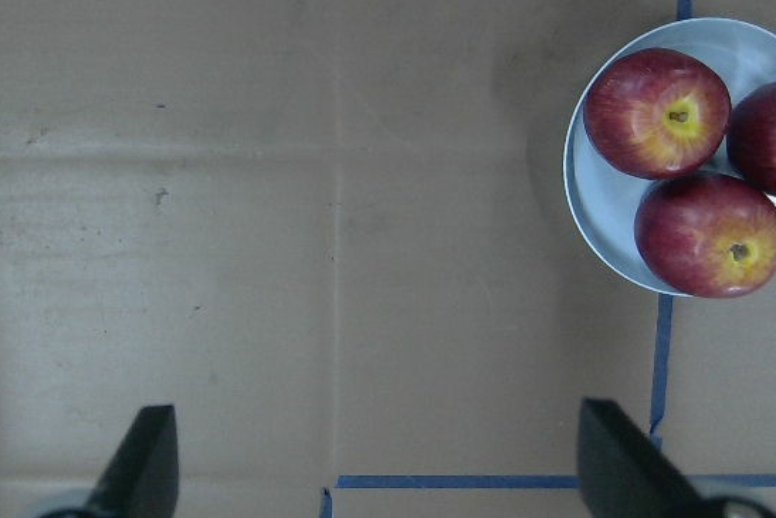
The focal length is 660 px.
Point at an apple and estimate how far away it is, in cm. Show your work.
Position in the image: (657, 108)
Edge pixels: (657, 48), (657, 178)
Size in the image = 178 − 48 = 130 px
Actual size ≈ 7.6 cm
Depth = focal length × actual size / size in the image = 660 × 7.6 / 130 = 38.6 cm
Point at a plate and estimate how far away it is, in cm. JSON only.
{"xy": [736, 48], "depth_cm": 43.3}
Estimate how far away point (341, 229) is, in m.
0.452
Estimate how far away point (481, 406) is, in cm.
46.7
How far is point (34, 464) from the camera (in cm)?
46.8
